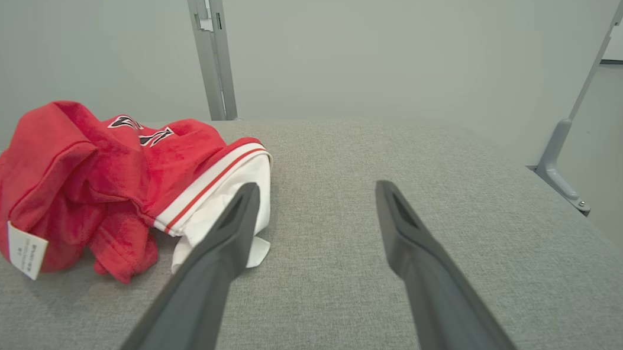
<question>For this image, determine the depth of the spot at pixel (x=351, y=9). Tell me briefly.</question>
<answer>Roughly 0.665 m from the viewpoint.</answer>
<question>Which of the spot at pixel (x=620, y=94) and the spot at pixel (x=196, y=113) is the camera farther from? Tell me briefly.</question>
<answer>The spot at pixel (x=620, y=94) is the farther one.</answer>
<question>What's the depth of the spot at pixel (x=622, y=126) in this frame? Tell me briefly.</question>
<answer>About 1.697 m from the camera.</answer>
